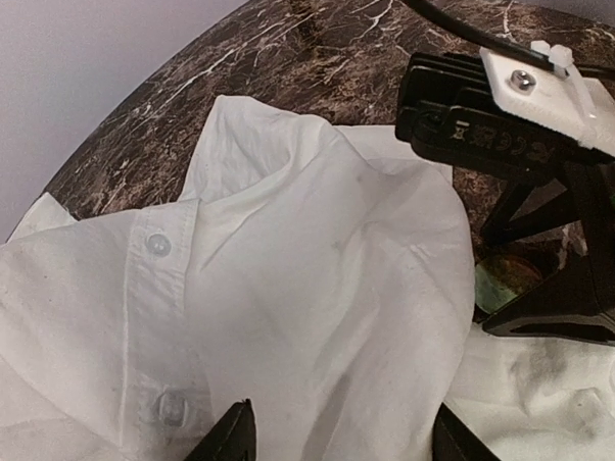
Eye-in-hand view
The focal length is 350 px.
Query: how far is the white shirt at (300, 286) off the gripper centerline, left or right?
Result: left by 0.5 inches
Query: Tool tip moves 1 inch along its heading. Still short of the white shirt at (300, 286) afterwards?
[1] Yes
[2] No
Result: 1
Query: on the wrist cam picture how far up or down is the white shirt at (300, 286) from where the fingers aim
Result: up by 0.2 inches
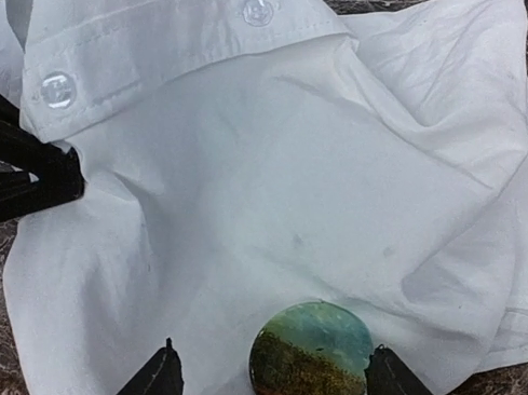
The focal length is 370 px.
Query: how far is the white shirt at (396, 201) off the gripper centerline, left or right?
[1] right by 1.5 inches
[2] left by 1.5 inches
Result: 1
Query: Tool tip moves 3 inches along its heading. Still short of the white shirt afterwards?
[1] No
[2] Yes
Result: 1
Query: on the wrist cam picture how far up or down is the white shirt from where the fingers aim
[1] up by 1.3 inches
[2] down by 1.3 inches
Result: 1
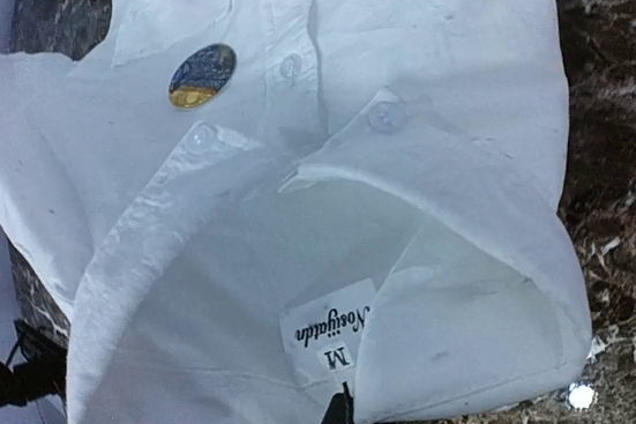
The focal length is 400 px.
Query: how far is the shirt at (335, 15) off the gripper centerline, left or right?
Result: left by 0.6 inches
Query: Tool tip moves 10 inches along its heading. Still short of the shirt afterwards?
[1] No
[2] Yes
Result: 1
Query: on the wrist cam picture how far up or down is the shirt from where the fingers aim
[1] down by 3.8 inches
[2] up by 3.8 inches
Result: 2
